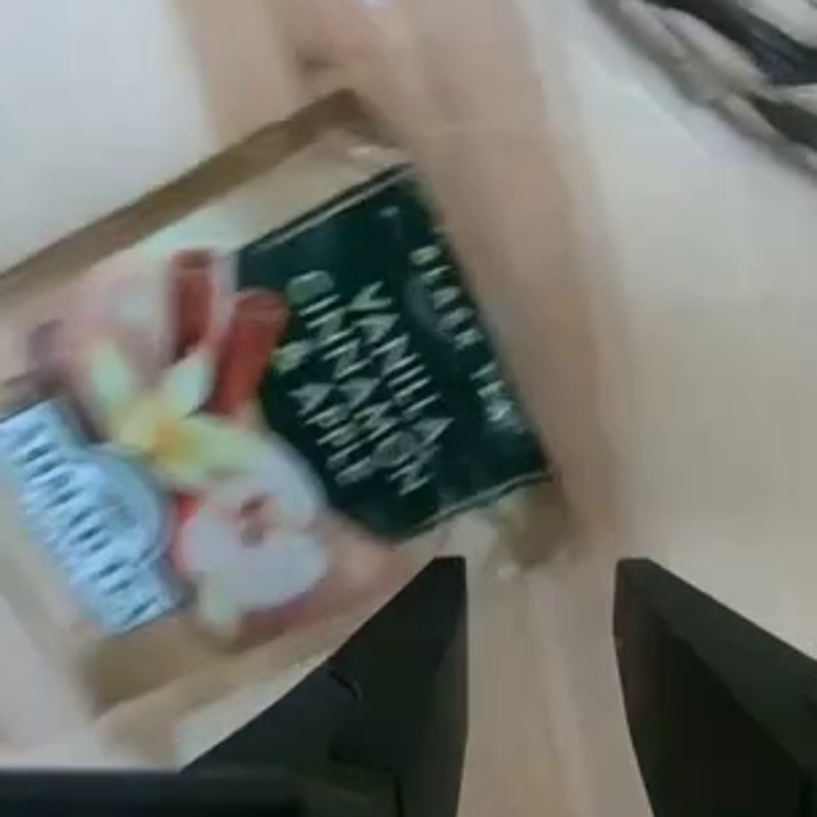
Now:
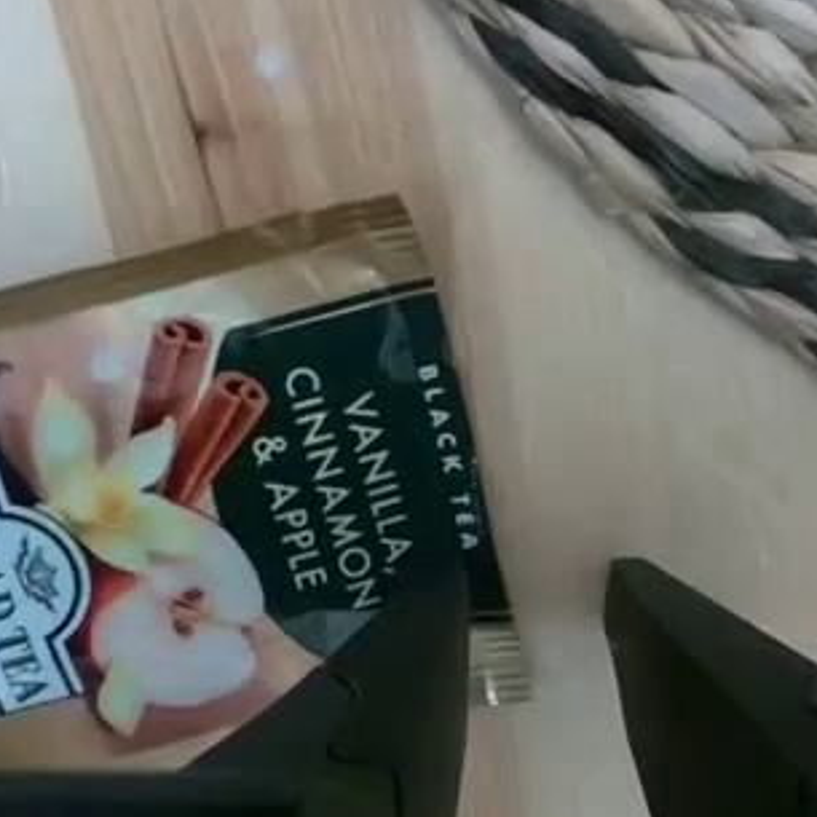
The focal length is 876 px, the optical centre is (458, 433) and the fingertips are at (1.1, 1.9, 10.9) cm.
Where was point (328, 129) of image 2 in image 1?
[432, 46]
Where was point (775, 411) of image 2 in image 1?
out of view
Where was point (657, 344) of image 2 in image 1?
[755, 217]
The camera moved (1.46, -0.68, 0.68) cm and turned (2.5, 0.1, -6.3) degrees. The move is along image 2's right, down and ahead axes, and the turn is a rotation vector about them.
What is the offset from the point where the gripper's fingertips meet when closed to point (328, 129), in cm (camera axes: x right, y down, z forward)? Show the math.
Match in image 1: (432, 46)
Lens distortion: small
With the camera's turn undone = (432, 46) rotated by (-2.5, -0.1, 6.3) degrees = (471, 90)
Parallax in x = 471 − 328 = 143 px
Pixels from centre = 471 − 458 = 13 px
Depth = (focal length × move right − pixels from centre × move ahead) / parallax = (876 × 1.46 − 13 × 0.68) / 143 = (1278.96 − 8.84) / 143 = 1270.12 / 143 = 8.9 cm
Right of the camera = (x − centre x) × depth / focal length = (328 − 458) × 8.9 / 876 = -1.3 cm
Down from the camera = (y − centre y) × depth / focal length = (129 − 433) × 8.9 / 876 = -3.1 cm
Offset = (right, down, depth) − fingertips = (-1.3, -3.1, 8.9) − (1.1, 1.9, 10.9) = (-2.4, -5.0, -2.0) cm
Between the fingers? no
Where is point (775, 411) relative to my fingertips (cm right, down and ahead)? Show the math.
Match in image 1: out of view, so can't triangulate
Depth by eye ≈ 9.5 cm
Right of the camera = (x − centre x) × depth / focal length = (775 − 458) × 9.5 / 876 = 3.4 cm
Down from the camera = (y − centre y) × depth / focal length = (411 − 433) × 9.5 / 876 = -0.2 cm
Offset = (right, down, depth) − fingertips = (3.4, -0.2, 9.5) − (1.1, 1.9, 10.9) = (2.3, -2.1, -1.4) cm
Between the fingers? no
